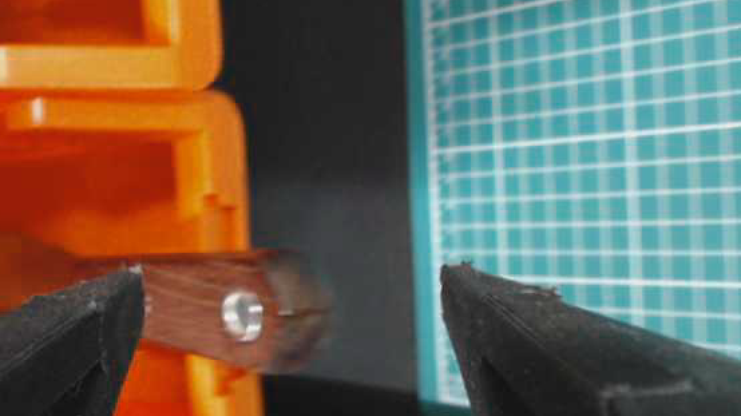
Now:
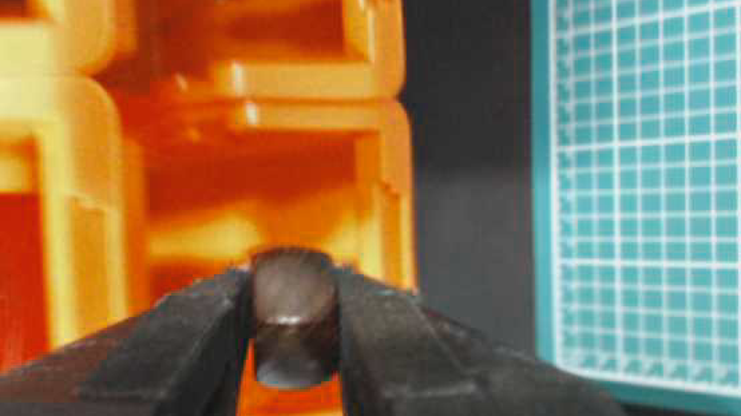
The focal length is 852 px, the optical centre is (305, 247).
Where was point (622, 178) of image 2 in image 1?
[504, 184]
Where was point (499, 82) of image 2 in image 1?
[373, 78]
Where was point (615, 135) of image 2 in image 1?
[496, 136]
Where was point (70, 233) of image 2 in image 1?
out of view
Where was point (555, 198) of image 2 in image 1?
[434, 206]
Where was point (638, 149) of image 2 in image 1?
[520, 151]
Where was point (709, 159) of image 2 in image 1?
[597, 162]
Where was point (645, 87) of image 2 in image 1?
[526, 82]
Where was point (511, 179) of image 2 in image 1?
[388, 187]
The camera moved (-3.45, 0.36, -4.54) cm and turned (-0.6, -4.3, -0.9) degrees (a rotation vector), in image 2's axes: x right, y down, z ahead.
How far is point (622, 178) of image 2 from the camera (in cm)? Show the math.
Same point in image 1: (504, 184)
Lens distortion: small
With the camera's turn undone = (504, 184) rotated by (0.6, 4.3, 0.9) degrees = (574, 177)
Shift in x = 574 − 622 = -48 px
Pixels from centre = 574 − 305 = 269 px
Depth = (focal length × move right − pixels from centre × move ahead) ÷ shift = (852 × (-3.45) − 269 × (-4.54)) ÷ (-48) = (-2939.4 − (-1221.26)) ÷ (-48) = -1718.14 ÷ (-48) = 35.8 cm
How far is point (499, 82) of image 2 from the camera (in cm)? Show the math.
Same point in image 1: (373, 78)
Lens distortion: small
With the camera's turn undone = (373, 78) rotated by (0.6, 4.3, 0.9) degrees = (441, 69)
Shift in x = 441 − 499 = -58 px
Pixels from centre = 441 − 305 = 136 px
Depth = (focal length × move right − pixels from centre × move ahead) ÷ shift = (852 × (-3.45) − 136 × (-4.54)) ÷ (-58) = (-2939.4 − (-617.44)) ÷ (-58) = -2321.96 ÷ (-58) = 40.0 cm
